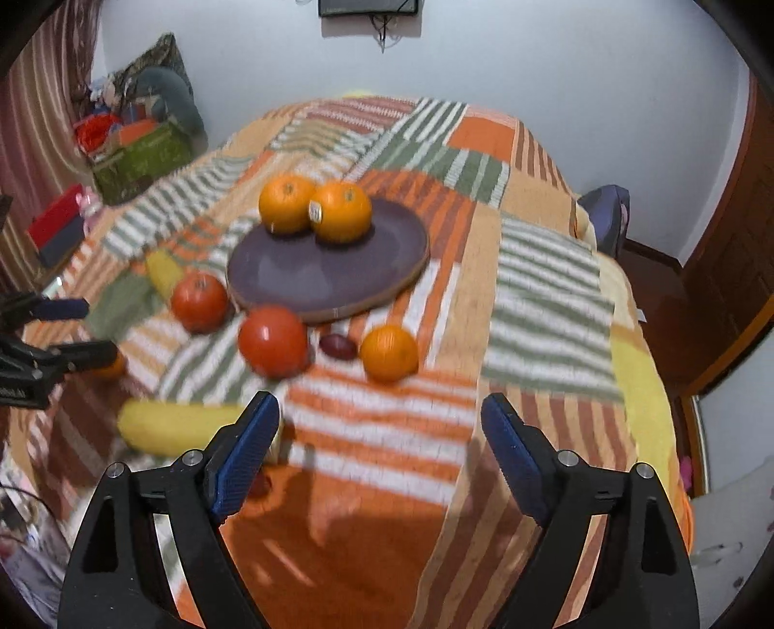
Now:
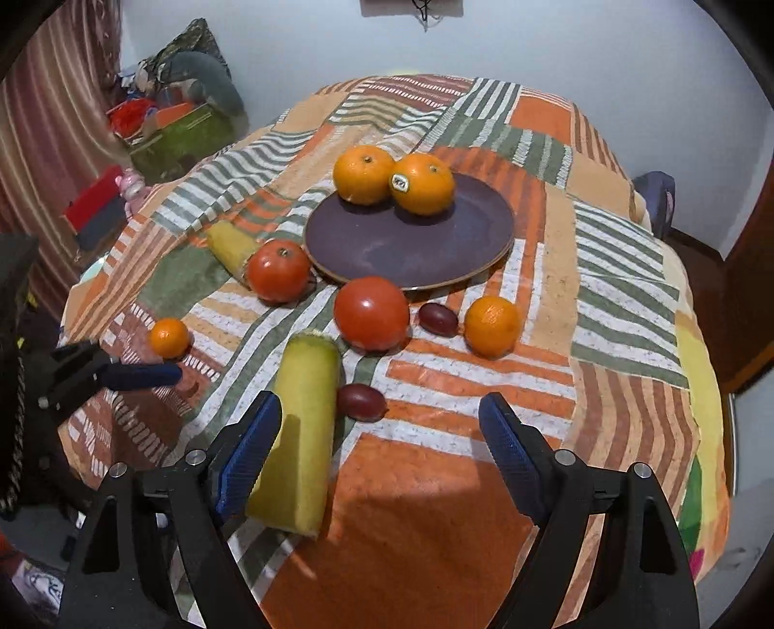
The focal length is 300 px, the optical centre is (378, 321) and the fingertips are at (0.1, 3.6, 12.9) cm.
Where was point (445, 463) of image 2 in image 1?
[333, 486]
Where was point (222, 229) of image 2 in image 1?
[157, 259]
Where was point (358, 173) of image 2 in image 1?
[279, 203]
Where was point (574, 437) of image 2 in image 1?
[474, 462]
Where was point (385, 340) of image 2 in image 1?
[284, 368]
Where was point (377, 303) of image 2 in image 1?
[274, 334]
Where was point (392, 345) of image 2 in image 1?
[291, 372]
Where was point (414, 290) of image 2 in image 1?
[316, 318]
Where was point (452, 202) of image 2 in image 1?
[369, 227]
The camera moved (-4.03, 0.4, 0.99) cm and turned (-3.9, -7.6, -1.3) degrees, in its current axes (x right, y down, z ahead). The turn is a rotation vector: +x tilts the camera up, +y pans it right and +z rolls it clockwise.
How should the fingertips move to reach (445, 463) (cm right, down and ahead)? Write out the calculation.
Same point in image 1: (333, 486)
Lens distortion: too large to triangulate
Depth by eye ≈ 13.7 cm
Right of the camera ≈ 3.4 cm
Down from the camera ≈ 7.2 cm
Offset = (right, down, depth) - fingertips = (3.4, 7.2, 13.7) - (0.1, 3.6, 12.9) = (3.3, 3.6, 0.8) cm
Between the fingers? no
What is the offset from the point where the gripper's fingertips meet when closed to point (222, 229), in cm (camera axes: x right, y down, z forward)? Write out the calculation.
Same point in image 1: (157, 259)
Lens distortion: too large to triangulate
Depth by eye ≈ 26.7 cm
Right of the camera ≈ -15.9 cm
Down from the camera ≈ -9.4 cm
Offset = (right, down, depth) - fingertips = (-15.9, -9.4, 26.7) - (0.1, 3.6, 12.9) = (-16.0, -13.0, 13.8) cm
Between the fingers? no
